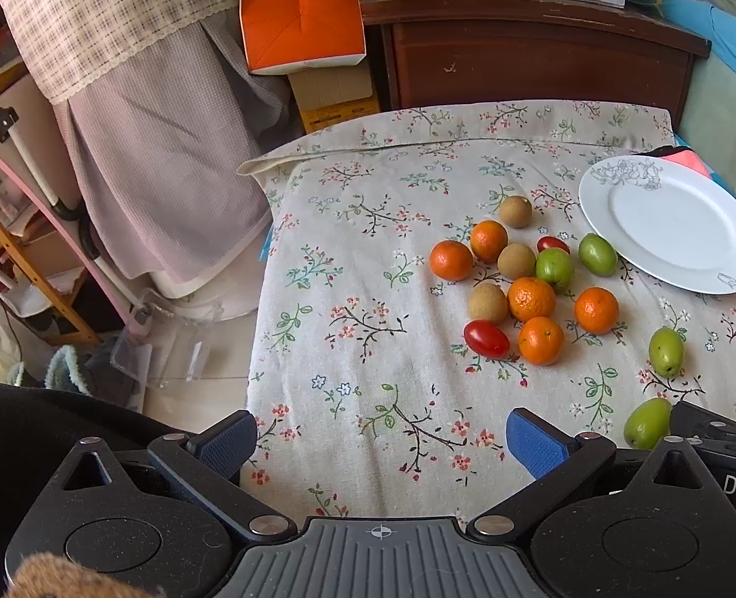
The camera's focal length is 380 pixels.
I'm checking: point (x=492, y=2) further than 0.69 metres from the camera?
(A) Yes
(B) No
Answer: B
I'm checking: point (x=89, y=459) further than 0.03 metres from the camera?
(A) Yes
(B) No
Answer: A
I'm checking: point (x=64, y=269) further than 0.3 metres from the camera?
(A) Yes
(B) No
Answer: A
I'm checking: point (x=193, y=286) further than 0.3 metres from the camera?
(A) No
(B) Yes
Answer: B
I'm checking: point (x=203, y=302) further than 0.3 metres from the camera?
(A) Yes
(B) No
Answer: A
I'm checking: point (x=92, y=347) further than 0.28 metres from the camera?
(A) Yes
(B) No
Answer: A
